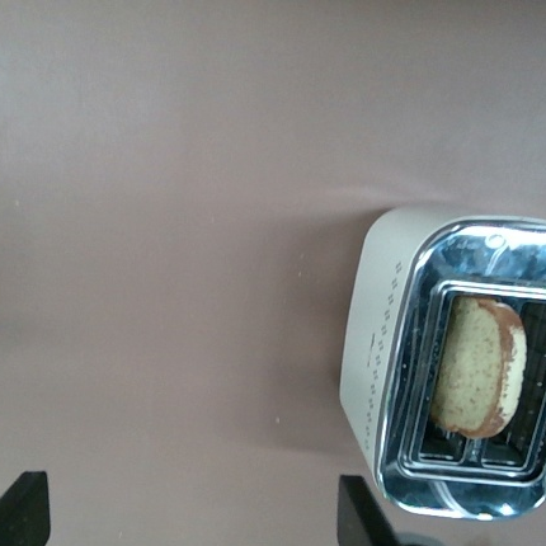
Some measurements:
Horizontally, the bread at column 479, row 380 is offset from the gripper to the right.
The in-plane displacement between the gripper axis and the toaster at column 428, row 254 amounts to 6 inches right and 3 inches up.
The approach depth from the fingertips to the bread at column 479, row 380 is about 8 inches.
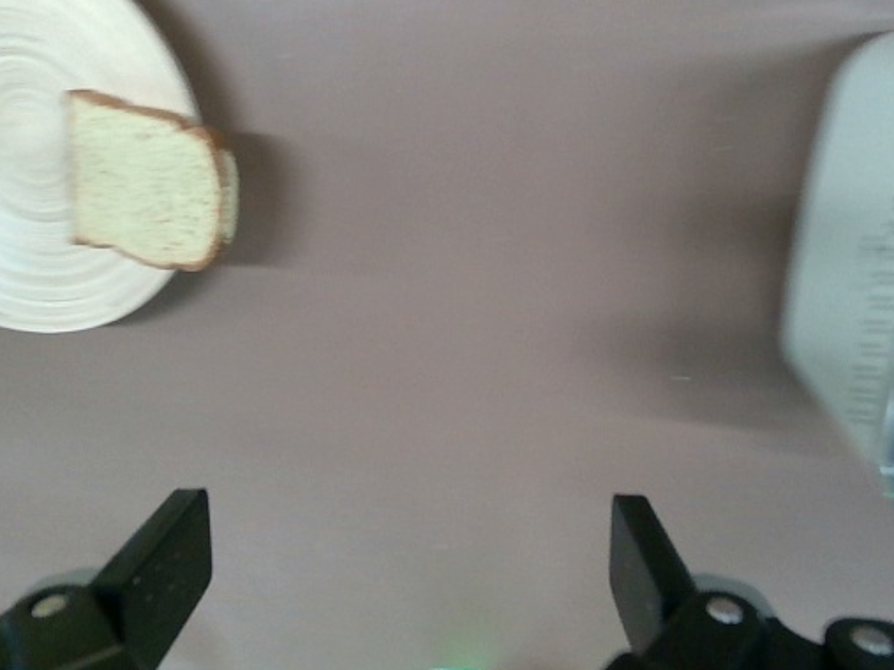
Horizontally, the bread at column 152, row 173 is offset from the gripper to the left.
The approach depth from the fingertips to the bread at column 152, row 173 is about 13 inches.
